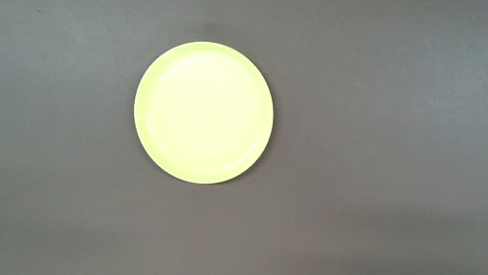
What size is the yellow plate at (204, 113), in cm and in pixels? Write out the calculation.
True size: about 18.6 cm
Opposite edges: (204, 42), (204, 184)
Size in pixels = 184 - 42 = 142 px
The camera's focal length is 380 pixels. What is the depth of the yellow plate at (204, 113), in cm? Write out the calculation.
Distance from the camera = focal length * true size / size in pixels = 380 * 18.6 / 142 = 49.8 cm
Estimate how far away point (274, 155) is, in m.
0.524
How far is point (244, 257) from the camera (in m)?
0.555
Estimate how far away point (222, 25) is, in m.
0.491
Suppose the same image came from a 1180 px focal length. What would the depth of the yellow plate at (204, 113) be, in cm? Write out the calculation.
Distance from the camera = focal length * true size / size in pixels = 1180 * 18.6 / 142 = 154.6 cm
